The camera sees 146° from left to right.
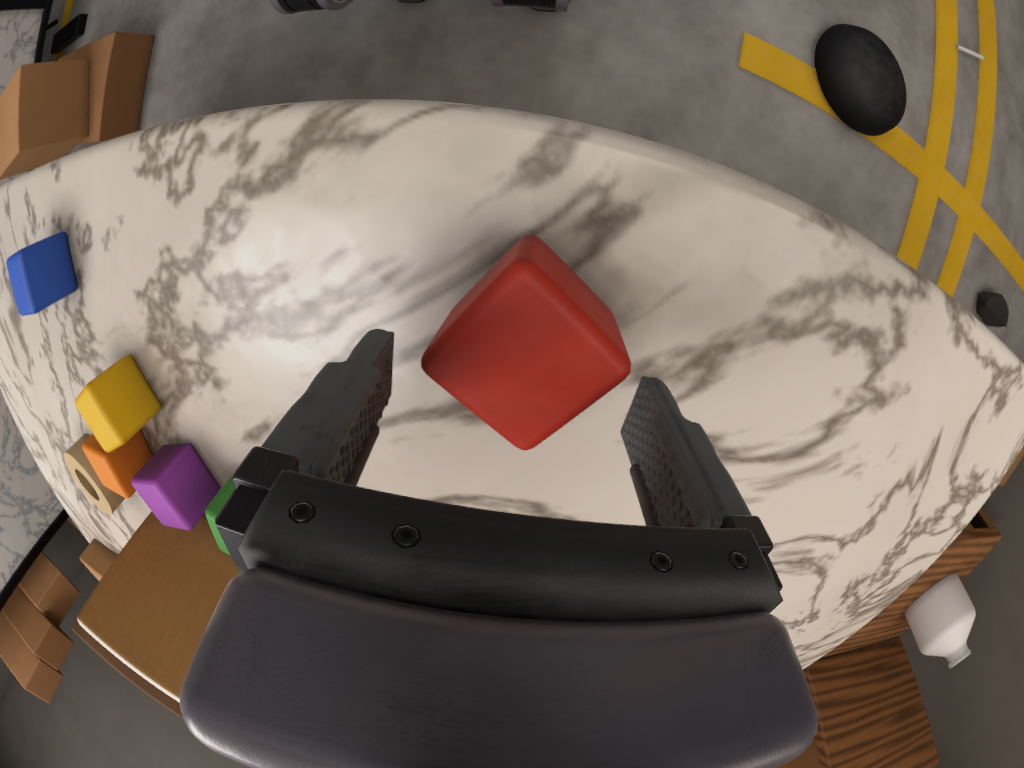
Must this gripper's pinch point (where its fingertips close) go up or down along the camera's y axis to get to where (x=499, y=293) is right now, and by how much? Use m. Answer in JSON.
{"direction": "up", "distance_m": 0.030}

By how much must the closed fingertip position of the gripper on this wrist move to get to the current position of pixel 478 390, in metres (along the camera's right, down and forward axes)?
(-0.014, 0.002, -0.004)

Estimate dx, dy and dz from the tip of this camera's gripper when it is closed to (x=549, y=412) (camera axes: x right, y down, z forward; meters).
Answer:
(0.013, 0.011, -0.002)

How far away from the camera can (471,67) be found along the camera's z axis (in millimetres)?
681

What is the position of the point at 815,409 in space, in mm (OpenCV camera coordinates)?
(194, 16, 205)

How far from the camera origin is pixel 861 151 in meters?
0.625

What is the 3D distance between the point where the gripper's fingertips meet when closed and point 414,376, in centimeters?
8.7

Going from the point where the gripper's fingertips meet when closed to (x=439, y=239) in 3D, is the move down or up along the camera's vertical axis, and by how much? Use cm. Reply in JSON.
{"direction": "up", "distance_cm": 6.9}

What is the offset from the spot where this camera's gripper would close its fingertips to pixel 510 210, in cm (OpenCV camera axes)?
(-0.2, -7.9, 1.6)

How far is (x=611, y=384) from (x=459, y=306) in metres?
0.071

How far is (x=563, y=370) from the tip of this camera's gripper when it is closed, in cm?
2.2

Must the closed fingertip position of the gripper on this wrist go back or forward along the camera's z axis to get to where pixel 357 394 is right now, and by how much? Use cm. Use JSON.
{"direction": "back", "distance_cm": 4.8}

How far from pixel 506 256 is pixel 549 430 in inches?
2.86

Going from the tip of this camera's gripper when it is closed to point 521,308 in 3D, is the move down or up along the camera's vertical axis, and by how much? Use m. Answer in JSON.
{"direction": "up", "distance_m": 0.025}

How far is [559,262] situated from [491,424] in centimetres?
7.3

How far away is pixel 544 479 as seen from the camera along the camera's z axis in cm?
25.1

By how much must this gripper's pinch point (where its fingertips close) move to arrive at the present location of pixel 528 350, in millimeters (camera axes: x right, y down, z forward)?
(5, -12, -15)

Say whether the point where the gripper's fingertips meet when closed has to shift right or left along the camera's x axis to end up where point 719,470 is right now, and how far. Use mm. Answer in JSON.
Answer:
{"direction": "right", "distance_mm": 59}

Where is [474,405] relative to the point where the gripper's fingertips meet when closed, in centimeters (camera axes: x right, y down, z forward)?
(-1.6, 0.8, -0.1)

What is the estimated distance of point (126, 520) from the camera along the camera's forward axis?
16.82 inches
